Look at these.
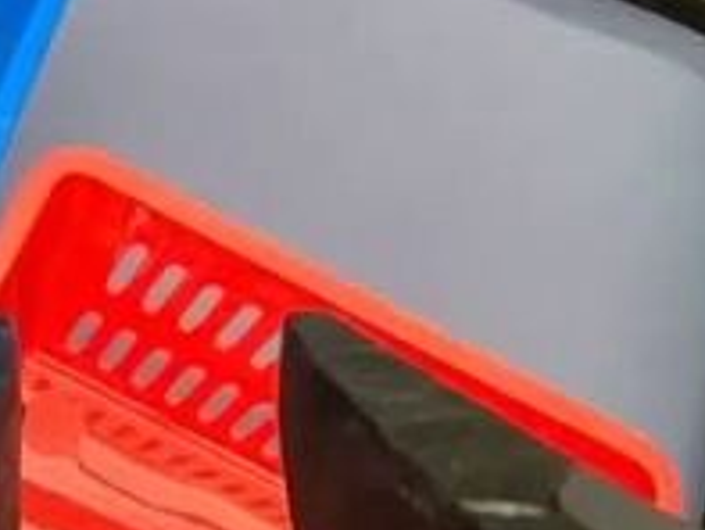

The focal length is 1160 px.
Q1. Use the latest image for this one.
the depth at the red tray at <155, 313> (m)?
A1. roughly 0.199 metres

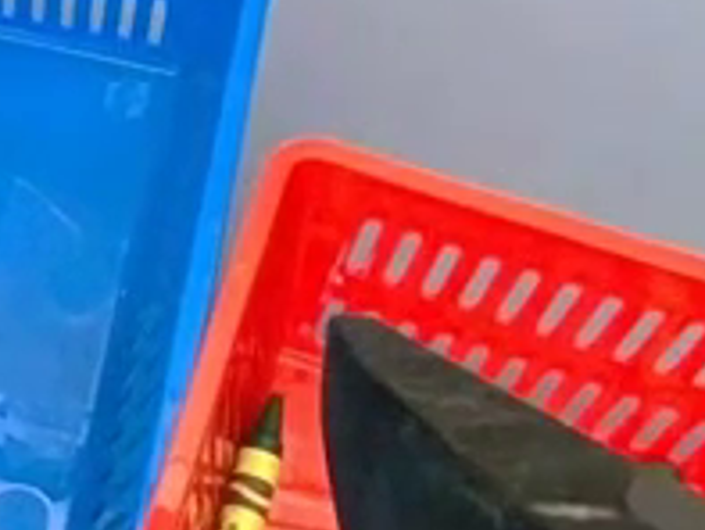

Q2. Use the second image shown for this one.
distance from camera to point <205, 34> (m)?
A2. roughly 0.253 metres

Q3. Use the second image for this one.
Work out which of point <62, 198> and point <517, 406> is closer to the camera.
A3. point <517, 406>

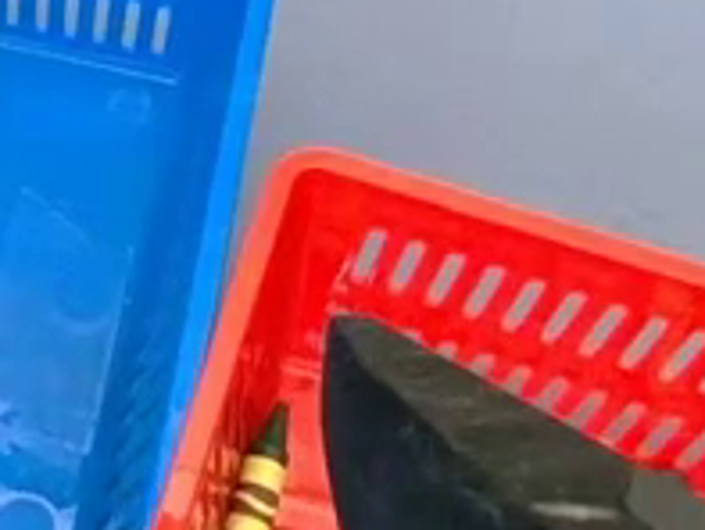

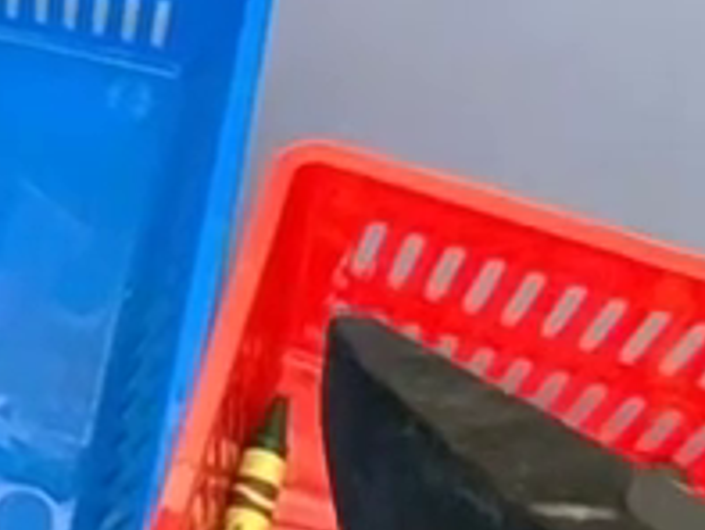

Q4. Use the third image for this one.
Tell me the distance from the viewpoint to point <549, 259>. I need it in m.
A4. roughly 0.213 metres

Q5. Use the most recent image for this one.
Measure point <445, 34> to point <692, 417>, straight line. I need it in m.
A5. roughly 0.110 metres

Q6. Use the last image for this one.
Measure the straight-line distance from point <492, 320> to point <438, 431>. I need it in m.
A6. roughly 0.140 metres

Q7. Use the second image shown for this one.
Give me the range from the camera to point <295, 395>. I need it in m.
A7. roughly 0.241 metres

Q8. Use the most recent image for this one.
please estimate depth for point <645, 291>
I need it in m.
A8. roughly 0.216 metres

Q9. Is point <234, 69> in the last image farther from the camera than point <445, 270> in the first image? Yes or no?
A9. no

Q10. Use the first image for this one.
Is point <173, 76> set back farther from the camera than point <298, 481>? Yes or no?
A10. yes

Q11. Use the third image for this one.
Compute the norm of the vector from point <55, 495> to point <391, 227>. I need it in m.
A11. roughly 0.083 metres

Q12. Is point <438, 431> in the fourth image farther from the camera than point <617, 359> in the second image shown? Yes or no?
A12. no

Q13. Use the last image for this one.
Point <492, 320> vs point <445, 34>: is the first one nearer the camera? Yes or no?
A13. yes

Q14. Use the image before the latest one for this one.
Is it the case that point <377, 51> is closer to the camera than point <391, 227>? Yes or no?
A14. no

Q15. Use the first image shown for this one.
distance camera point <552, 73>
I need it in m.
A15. roughly 0.302 metres

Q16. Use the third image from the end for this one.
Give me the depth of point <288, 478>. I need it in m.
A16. roughly 0.235 metres

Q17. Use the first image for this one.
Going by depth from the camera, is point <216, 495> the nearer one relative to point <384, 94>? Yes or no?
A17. yes

